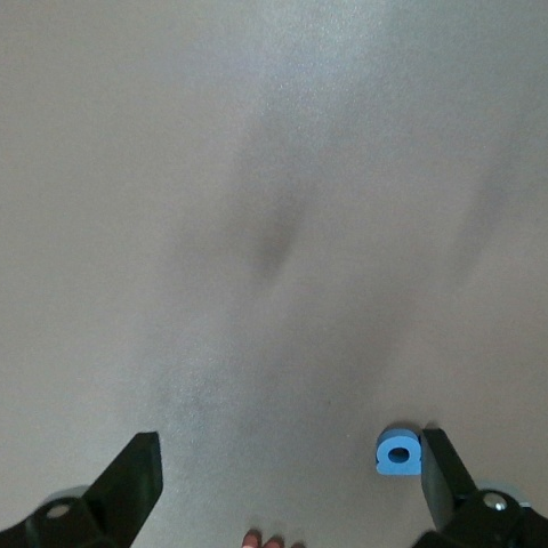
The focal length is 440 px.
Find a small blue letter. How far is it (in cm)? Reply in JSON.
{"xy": [399, 445], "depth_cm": 23.2}
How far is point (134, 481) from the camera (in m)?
0.127
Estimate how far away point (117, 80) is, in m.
0.198
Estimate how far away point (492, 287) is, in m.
0.222
